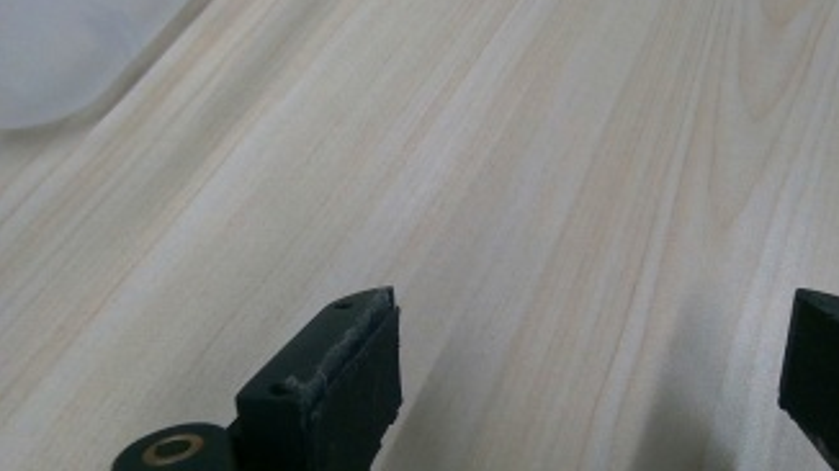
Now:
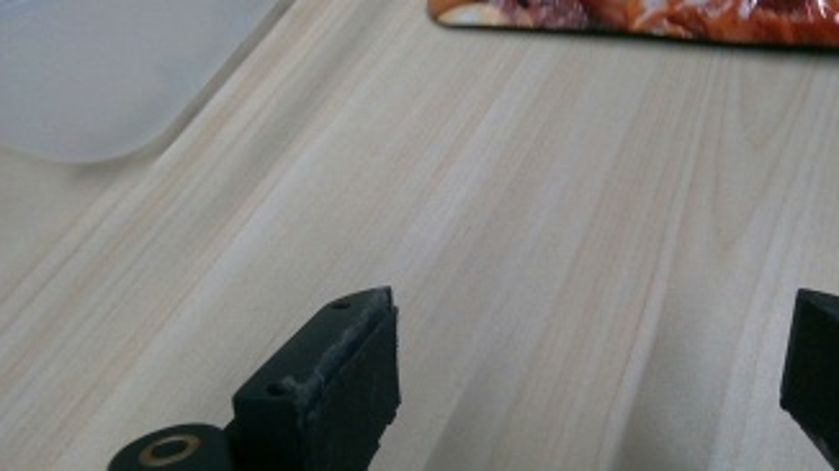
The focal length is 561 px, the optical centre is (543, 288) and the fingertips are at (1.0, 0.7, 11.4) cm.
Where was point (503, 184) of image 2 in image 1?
[481, 157]
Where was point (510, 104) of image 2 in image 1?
[491, 69]
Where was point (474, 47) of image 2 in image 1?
[452, 7]
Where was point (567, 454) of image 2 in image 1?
[548, 454]
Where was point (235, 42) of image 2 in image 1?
out of view
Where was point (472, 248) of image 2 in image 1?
[446, 227]
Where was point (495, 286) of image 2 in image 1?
[471, 270]
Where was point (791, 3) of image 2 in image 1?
out of view
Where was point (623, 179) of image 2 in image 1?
[612, 153]
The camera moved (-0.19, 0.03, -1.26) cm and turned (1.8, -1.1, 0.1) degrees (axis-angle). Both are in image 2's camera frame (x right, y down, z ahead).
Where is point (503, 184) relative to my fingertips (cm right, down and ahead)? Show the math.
Same point in image 1: (481, 157)
Lens distortion: small
Without the rotation = (481, 157) rotated by (-1.8, 1.1, -0.1) degrees = (492, 176)
Parallax in x = 492 − 503 = -11 px
Pixels from centre = 492 − 543 = -51 px
Depth = (focal length × move right − pixels from centre × move ahead) ÷ parallax = (561 × (-0.19) − (-51) × (-1.26)) ÷ (-11) = (-106.59 − 64.26) ÷ (-11) = -170.85 ÷ (-11) = 15.5 cm
Right of the camera = (x − centre x) × depth ÷ focal length = (503 − 543) × 15.5 ÷ 561 = -1.1 cm
Down from the camera = (y − centre y) × depth ÷ focal length = (184 − 288) × 15.5 ÷ 561 = -2.9 cm
From the fingertips = (right, down, depth) − fingertips = (-1.1, -2.9, 15.5) − (1.0, 0.7, 11.4) = (-2.1, -3.6, 4.1) cm
Between the fingers? no
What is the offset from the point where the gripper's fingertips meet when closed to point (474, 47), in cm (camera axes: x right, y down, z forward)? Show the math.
Same point in image 1: (452, 7)
Lens distortion: small
Without the rotation = (452, 7) rotated by (-1.8, 1.1, -0.1) degrees = (464, 30)
Parallax in y = 30 − 47 = -17 px
Pixels from centre = 30 − 288 = -258 px
Depth = (focal length × move down − pixels from centre × move ahead) ÷ parallax = (561 × 0.03 − (-258) × (-1.26)) ÷ (-17) = (16.83 − 325.08) ÷ (-17) = -308.25 ÷ (-17) = 18.1 cm
Right of the camera = (x − centre x) × depth ÷ focal length = (474 − 543) × 18.1 ÷ 561 = -2.2 cm
Down from the camera = (y − centre y) × depth ÷ focal length = (47 − 288) × 18.1 ÷ 561 = -7.8 cm
From the fingertips = (right, down, depth) − fingertips = (-2.2, -7.8, 18.1) − (1.0, 0.7, 11.4) = (-3.2, -8.5, 6.7) cm
Between the fingers? no
